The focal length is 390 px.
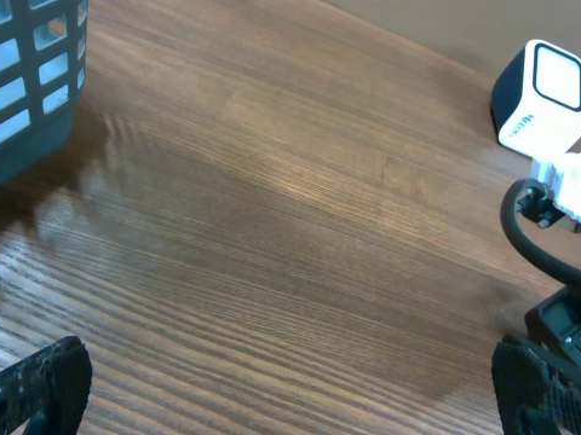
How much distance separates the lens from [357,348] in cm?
26.1

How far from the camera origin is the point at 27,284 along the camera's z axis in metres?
0.22

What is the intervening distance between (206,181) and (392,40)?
1.283ft

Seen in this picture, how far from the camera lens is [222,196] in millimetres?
298

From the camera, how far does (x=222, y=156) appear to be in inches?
12.69

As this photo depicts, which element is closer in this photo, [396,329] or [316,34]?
[396,329]

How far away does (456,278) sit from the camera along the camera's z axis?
1.068ft

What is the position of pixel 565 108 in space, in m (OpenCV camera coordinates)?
(0.315, -0.125, 0.442)

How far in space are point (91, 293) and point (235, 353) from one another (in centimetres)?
9.1

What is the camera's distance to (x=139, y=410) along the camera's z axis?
0.20 meters

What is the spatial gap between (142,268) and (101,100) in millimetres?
156

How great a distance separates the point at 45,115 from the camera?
0.23 m

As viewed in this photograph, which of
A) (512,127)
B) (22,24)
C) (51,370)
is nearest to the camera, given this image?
(51,370)

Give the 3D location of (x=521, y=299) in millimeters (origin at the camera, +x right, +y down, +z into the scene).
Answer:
(199, 71, 335)

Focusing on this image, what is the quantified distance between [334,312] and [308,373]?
0.05m

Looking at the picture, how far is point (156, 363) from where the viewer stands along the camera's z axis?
218 millimetres

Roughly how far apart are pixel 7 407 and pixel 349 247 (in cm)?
26.0

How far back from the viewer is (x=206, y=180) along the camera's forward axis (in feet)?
0.99

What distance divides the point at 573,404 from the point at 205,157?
28.7cm

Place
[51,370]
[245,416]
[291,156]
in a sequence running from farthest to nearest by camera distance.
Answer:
[291,156]
[245,416]
[51,370]

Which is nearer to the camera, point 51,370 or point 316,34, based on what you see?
point 51,370

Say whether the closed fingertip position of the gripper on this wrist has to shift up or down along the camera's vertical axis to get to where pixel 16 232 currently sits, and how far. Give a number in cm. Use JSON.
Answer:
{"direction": "up", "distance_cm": 2.5}

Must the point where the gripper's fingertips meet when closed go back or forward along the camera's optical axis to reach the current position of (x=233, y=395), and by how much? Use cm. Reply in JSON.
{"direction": "forward", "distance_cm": 12.5}

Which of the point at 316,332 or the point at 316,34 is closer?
the point at 316,332

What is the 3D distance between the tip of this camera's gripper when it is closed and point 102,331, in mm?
164

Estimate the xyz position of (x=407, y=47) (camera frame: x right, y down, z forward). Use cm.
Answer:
(16.5, -24.0, 55.1)

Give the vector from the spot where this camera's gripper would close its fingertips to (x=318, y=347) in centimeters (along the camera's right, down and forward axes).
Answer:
(1.8, 5.0, 15.7)
